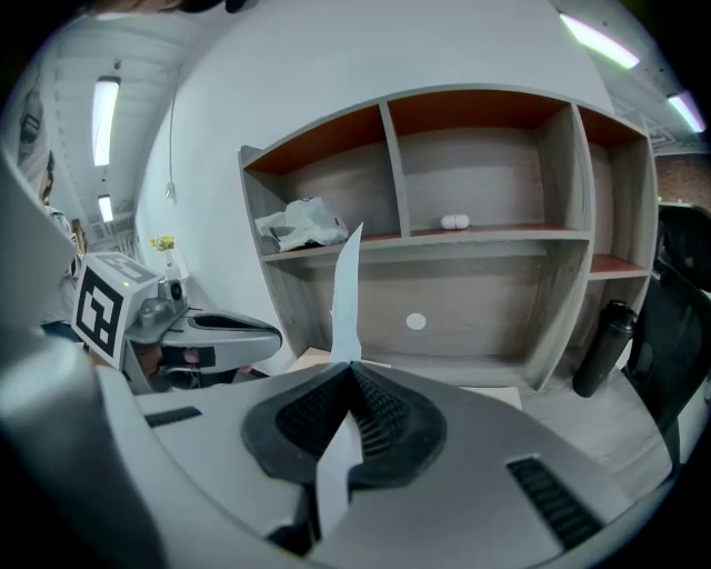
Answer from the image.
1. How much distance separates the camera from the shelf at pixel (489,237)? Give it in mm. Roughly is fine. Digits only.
182
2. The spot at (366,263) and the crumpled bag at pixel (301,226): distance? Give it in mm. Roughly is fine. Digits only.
177
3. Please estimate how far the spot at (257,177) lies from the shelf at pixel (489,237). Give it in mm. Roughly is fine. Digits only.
454
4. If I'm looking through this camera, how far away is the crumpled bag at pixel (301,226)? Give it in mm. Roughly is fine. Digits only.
281
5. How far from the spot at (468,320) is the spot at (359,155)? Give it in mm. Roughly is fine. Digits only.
453
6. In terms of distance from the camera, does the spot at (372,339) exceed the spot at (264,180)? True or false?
True.
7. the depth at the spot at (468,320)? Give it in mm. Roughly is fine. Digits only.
357
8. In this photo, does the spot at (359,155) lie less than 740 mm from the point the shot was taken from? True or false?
True.
